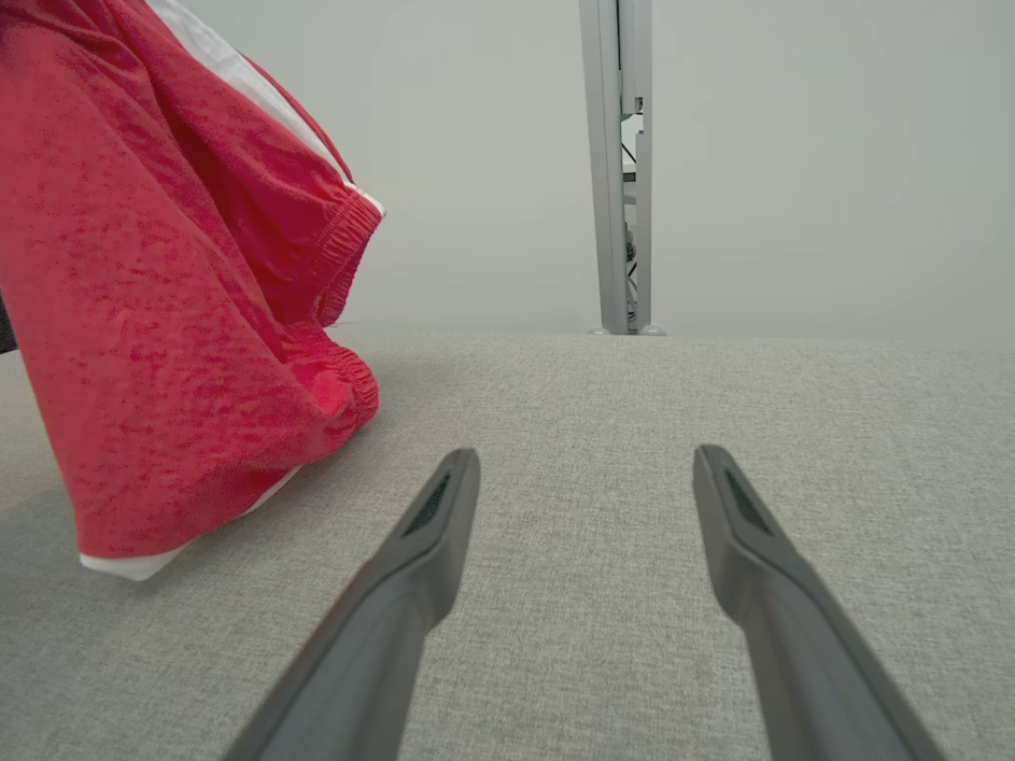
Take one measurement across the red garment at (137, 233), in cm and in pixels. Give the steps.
True size: about 13.0 cm
Edge pixels: (5, 300), (307, 147)
Size in pixels = sqrt((307 - 5)^2 + (300 - 147)^2) = 339 px
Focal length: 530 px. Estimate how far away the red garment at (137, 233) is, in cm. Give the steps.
Distance = focal length * true size / size in pixels = 530 * 13.0 / 339 = 20.3 cm
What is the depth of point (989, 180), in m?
0.541
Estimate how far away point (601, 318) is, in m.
0.705
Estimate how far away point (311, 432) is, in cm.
22.8
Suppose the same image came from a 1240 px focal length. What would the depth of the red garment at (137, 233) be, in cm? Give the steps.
Distance = focal length * true size / size in pixels = 1240 * 13.0 / 339 = 47.6 cm
